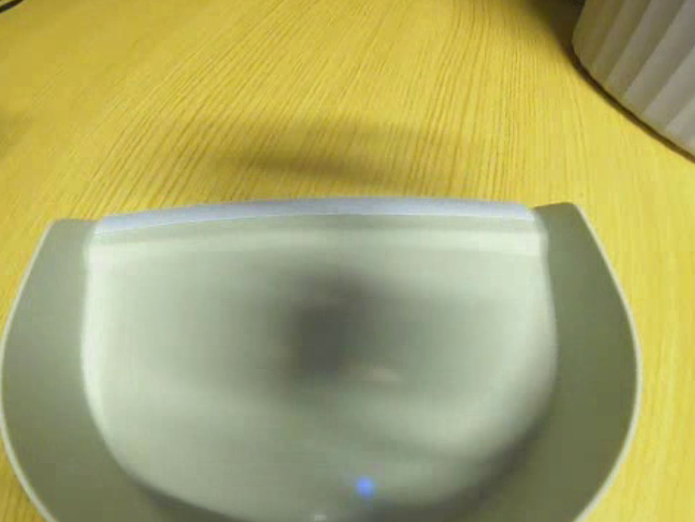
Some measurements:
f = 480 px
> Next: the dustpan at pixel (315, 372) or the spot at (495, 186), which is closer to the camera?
dustpan at pixel (315, 372)
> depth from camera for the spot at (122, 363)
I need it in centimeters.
15.7
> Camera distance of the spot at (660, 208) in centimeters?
21.3
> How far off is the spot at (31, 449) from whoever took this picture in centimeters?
11.1
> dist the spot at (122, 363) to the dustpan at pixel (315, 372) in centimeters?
7.3
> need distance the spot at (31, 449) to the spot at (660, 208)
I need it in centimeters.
30.3
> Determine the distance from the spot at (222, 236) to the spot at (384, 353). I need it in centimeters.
7.8
